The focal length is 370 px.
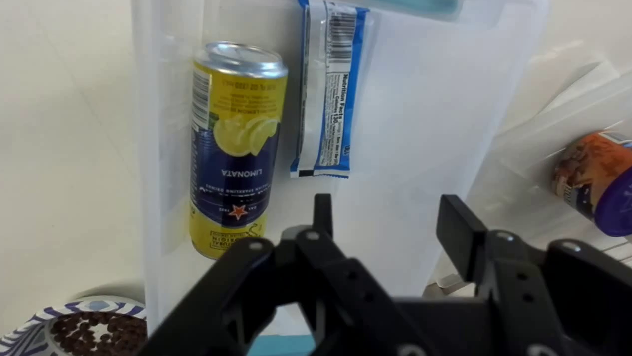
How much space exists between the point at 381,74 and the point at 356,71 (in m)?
0.031

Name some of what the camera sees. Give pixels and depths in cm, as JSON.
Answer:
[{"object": "can", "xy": [237, 142], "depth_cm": 22.5}, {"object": "basket", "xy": [420, 107], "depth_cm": 30.9}]

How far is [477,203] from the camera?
38.1 centimetres

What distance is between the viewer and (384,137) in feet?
1.036

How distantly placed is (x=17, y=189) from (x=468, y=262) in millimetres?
310

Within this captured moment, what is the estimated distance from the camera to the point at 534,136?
0.352m

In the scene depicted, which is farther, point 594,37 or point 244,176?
point 594,37

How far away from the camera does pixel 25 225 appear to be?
0.288 meters

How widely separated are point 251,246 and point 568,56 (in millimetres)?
337

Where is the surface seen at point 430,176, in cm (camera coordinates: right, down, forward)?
(11.0, -0.2, 34.8)

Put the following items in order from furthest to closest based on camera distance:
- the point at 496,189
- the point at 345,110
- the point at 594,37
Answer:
1. the point at 496,189
2. the point at 594,37
3. the point at 345,110

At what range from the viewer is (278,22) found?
0.254 m

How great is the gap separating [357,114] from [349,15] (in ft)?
0.263

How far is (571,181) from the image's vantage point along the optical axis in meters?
0.354

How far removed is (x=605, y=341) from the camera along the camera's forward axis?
105 millimetres

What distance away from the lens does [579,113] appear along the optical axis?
13.73 inches

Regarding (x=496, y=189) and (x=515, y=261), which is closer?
(x=515, y=261)

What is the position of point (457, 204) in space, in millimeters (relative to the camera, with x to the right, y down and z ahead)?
(59, 11, 152)
